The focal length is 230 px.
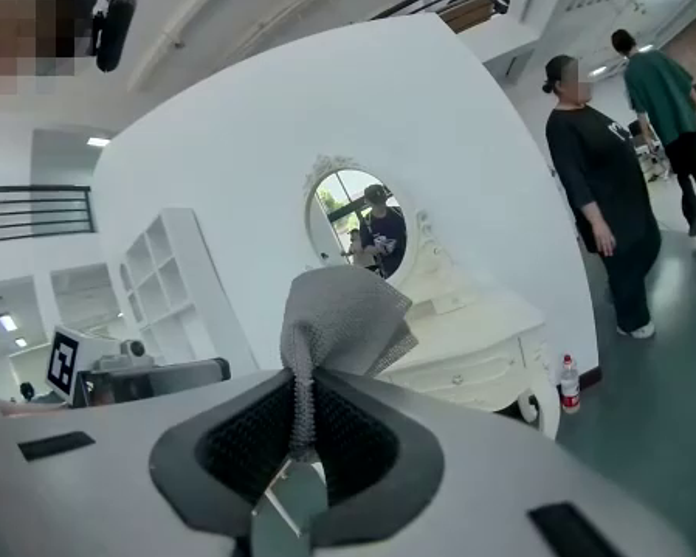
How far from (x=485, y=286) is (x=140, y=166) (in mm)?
2711

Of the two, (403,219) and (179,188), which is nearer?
(403,219)

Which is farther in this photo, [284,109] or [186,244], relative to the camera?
[186,244]

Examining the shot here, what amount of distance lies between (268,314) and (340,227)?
0.666 metres

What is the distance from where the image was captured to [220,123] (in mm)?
1158

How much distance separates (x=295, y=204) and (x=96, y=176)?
311.1 centimetres

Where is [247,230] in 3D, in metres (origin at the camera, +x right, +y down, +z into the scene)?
(-0.583, -0.274, 1.251)

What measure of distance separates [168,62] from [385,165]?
16.352ft

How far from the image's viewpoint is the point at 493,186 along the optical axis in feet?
2.941

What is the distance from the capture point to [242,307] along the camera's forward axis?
1.381 metres

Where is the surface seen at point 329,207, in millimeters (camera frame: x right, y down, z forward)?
(-86, -350, 1110)

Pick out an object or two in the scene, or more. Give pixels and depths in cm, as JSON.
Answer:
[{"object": "cloth", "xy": [338, 309], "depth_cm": 12.0}]

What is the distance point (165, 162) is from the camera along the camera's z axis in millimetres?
1354

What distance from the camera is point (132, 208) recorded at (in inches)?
61.94

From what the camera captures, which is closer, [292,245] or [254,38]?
[292,245]

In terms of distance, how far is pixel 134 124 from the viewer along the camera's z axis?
141.5 cm

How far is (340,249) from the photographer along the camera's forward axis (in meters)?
1.148

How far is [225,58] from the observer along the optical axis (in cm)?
300.6
